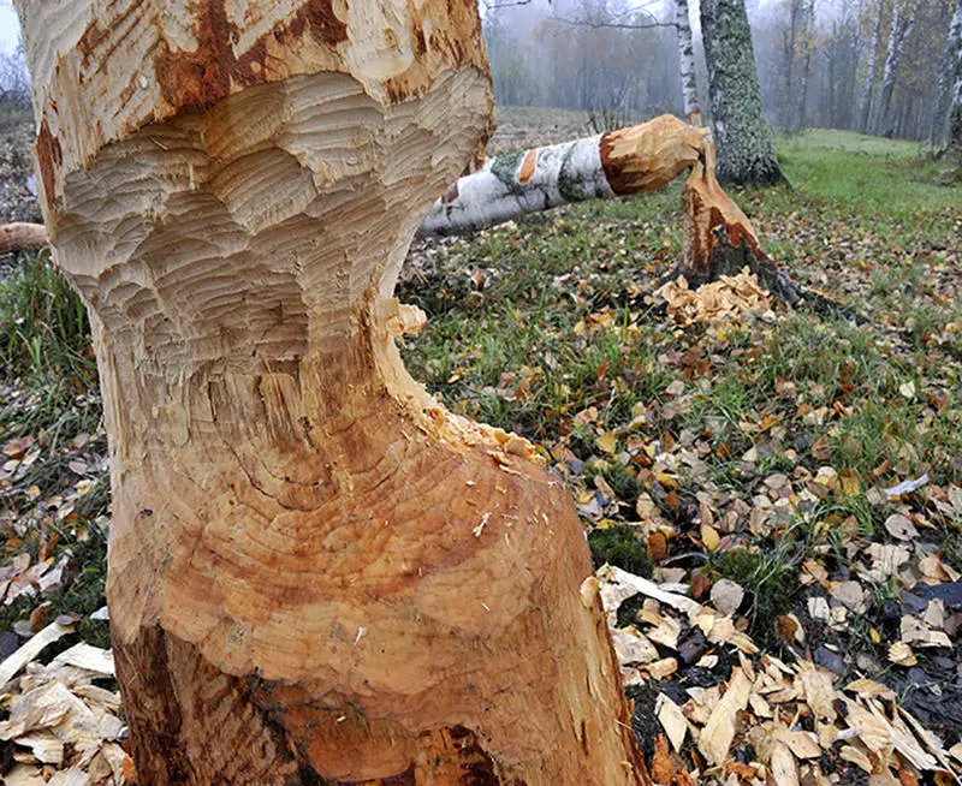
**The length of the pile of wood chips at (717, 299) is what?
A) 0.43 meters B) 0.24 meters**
A) 0.43 meters

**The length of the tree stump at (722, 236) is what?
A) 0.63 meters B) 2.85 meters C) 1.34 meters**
A) 0.63 meters

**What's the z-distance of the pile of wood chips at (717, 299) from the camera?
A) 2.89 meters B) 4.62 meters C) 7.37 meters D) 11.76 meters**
A) 2.89 meters

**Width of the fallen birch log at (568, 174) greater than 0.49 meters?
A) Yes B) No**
B) No

